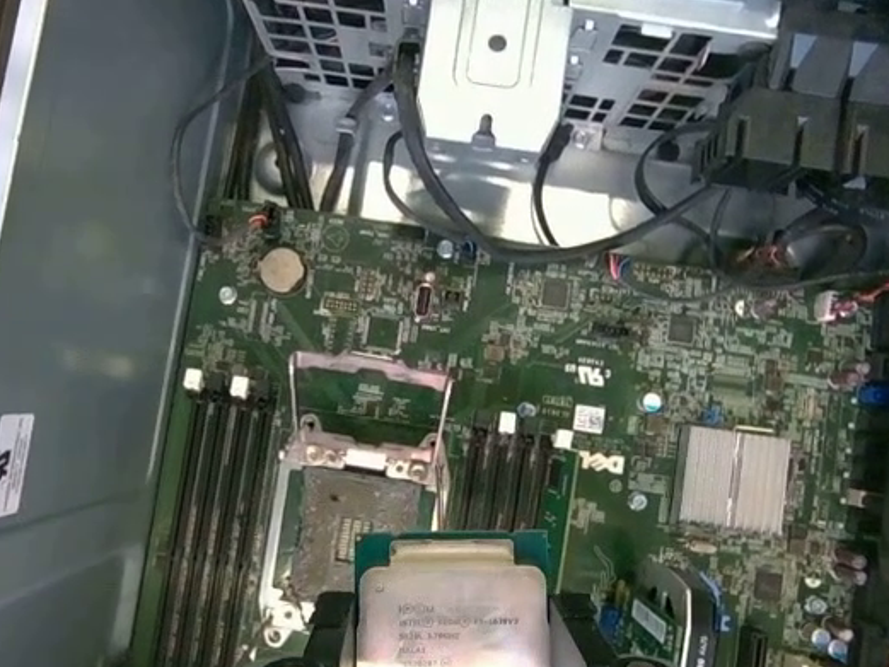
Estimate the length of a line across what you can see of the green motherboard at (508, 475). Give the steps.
Real size ≈ 30.2 cm
Endpoints: (166, 442), (847, 508)
Size in the image = √((847 - 166)² + (508 - 442)²) = 684 px
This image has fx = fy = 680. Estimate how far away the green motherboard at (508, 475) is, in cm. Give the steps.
Depth = focal length · real size / size in the image = 680 · 30.2 / 684 = 30.0 cm
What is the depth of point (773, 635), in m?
0.291
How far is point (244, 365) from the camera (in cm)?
30.5
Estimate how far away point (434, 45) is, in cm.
22.9
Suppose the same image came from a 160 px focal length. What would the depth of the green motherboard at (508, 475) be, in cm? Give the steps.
Depth = focal length · real size / size in the image = 160 · 30.2 / 684 = 7.1 cm
